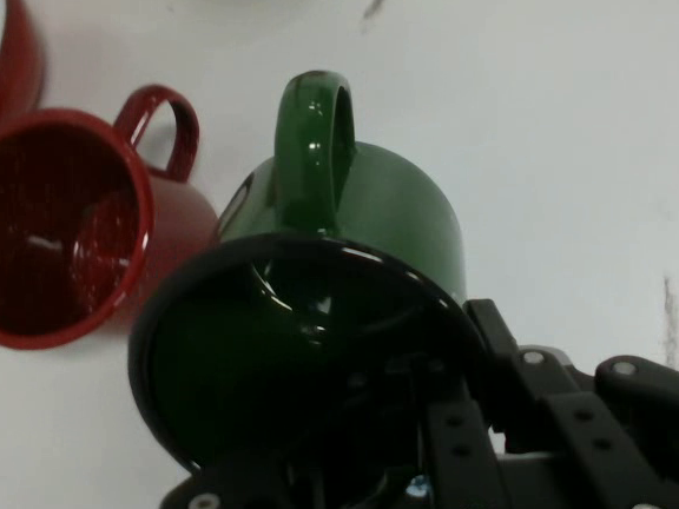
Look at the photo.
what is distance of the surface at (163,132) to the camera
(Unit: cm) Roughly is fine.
37 centimetres.
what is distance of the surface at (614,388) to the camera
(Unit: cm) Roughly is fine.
14 centimetres.
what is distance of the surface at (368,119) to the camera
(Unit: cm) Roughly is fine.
35 centimetres.
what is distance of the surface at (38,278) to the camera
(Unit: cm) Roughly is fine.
34 centimetres.
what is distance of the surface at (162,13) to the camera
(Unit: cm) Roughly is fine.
39 centimetres.
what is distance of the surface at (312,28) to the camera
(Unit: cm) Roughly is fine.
37 centimetres.
